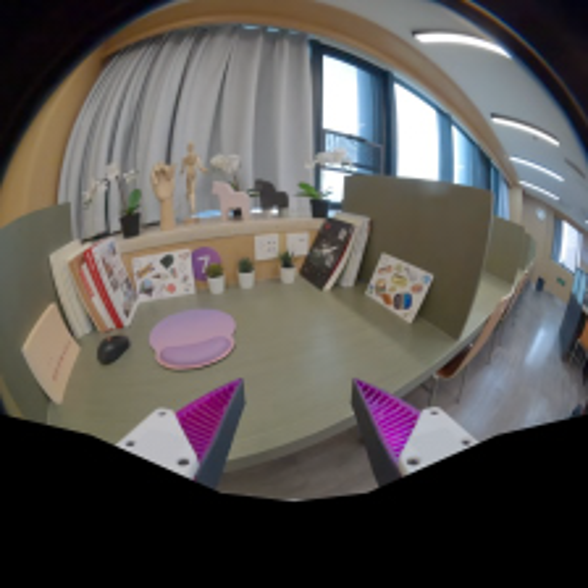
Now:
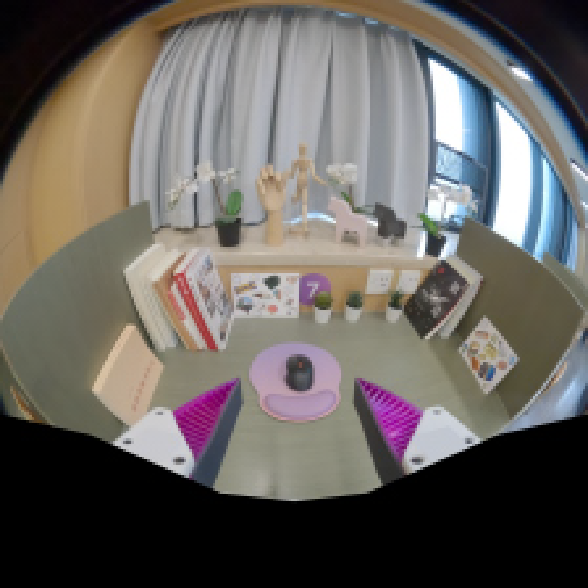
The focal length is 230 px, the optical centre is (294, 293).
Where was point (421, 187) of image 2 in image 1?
[308, 170]
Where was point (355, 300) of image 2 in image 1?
[246, 265]
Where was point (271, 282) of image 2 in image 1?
[166, 261]
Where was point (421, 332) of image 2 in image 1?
[319, 285]
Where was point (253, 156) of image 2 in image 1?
[153, 162]
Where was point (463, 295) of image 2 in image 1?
[351, 238]
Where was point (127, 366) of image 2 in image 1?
[48, 336]
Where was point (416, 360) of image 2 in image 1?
[316, 306]
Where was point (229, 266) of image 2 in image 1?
[130, 252]
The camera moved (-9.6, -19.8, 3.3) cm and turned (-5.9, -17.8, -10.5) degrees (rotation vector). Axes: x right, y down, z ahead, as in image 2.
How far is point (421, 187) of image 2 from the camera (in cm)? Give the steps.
In image 1: (308, 170)
Lens distortion: too large to triangulate
Estimated depth ~ 90.1 cm
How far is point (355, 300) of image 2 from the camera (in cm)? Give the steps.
In image 1: (246, 265)
Lens distortion: small
Corrected for the turn = (246, 265) rotated by (5.9, 17.8, 10.5) degrees = (326, 239)
Parallax in y = 239 - 300 = -61 px
Pixels from centre = 239 - 293 = -54 px
Depth = (focal length * move down - pixels from centre * move ahead) / parallax = (230 * (-19.8) - (-54) * 3.3) / (-61) = (-4554 - (-178.2)) / (-61) = -4375.8 / (-61) = 71.7 cm
